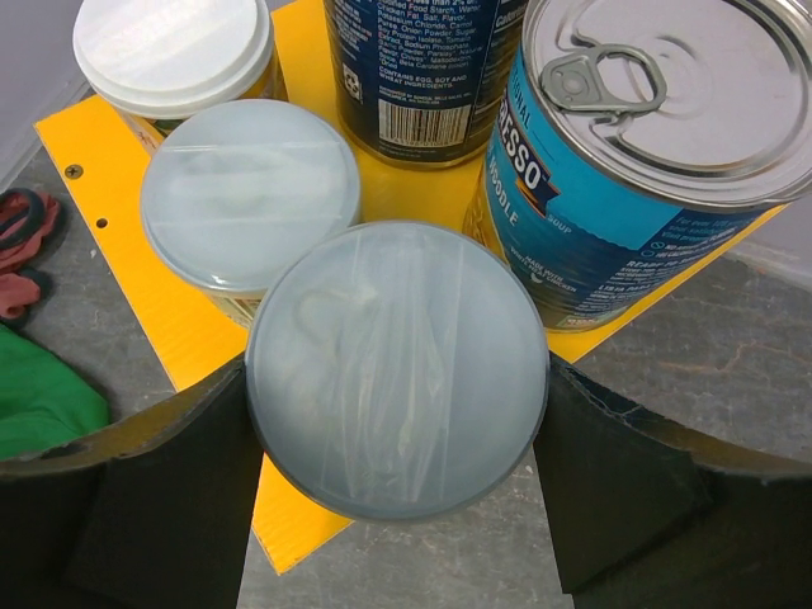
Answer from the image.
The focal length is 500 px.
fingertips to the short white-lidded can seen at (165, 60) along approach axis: 8.3 centimeters
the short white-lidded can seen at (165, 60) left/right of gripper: left
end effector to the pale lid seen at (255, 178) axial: 4.6 centimeters
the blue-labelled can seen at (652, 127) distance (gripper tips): 9.1 centimeters
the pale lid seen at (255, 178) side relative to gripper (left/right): left
